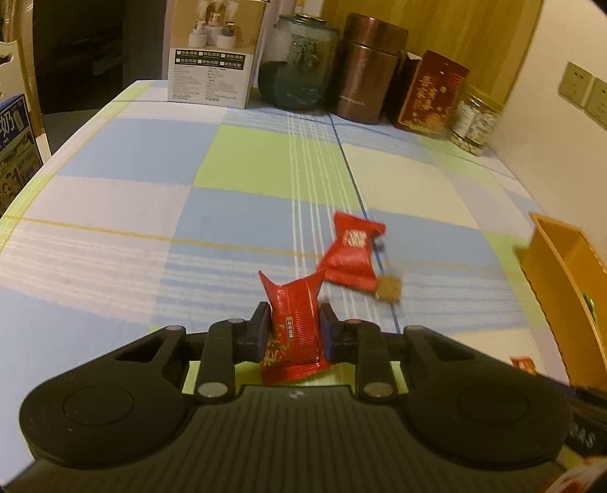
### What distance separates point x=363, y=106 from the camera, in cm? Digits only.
43.9

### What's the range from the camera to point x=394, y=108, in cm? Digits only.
47.9

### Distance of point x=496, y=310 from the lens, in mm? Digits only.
224

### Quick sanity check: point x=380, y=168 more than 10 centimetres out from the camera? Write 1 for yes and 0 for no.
1

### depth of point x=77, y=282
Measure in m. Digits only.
0.162

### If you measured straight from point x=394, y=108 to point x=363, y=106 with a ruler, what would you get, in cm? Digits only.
8.6

